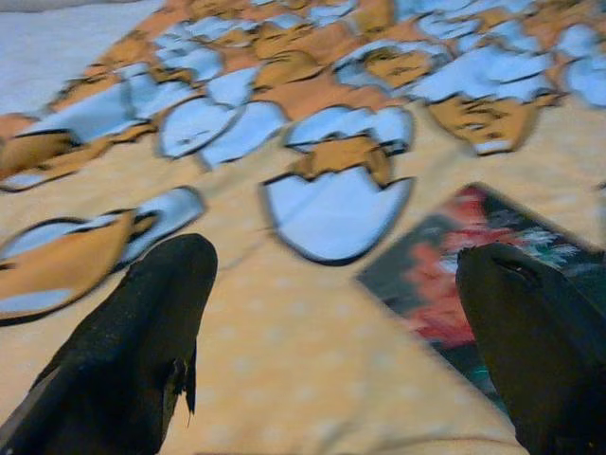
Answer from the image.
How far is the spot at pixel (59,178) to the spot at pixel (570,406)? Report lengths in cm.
Looks like 48.1 centimeters.
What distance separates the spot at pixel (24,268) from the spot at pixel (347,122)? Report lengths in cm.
Estimated: 34.1 centimeters.
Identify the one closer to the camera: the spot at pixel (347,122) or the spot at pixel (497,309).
The spot at pixel (497,309) is nearer the lens.
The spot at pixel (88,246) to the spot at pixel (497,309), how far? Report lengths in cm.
Best guess: 32.9 centimeters.
